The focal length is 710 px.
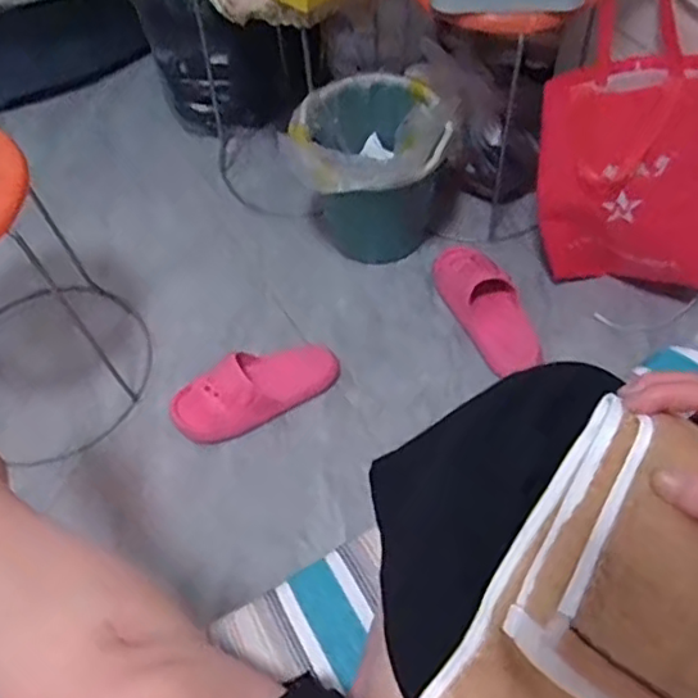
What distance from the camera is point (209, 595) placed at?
3.270 ft

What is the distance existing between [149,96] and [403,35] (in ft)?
2.345

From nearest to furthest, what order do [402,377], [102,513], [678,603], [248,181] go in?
[678,603], [102,513], [402,377], [248,181]

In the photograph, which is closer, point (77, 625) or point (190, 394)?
point (77, 625)

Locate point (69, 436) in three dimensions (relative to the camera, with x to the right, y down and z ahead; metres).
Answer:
(-0.446, 0.140, 1.139)

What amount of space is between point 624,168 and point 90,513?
0.939 m

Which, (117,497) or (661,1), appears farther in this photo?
(661,1)

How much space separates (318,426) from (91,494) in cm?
35.7

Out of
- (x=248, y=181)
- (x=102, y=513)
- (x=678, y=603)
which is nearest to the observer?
(x=678, y=603)

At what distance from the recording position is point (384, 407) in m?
1.163

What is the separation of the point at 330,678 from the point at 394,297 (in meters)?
0.888

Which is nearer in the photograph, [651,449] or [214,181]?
[651,449]

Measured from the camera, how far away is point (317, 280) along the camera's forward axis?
4.341 feet

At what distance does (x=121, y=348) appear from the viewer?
1.248 meters

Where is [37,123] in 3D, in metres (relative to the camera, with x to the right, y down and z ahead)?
(-0.786, -0.569, 1.803)

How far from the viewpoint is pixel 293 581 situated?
512mm

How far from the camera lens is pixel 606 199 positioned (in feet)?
3.626

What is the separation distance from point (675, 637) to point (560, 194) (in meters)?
0.897

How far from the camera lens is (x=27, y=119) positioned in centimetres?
180.0

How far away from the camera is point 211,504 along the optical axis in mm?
1072

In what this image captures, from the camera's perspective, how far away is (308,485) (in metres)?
1.075

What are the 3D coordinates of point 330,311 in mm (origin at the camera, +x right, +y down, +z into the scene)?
(-34, -68, 1288)

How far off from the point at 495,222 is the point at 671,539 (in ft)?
3.552
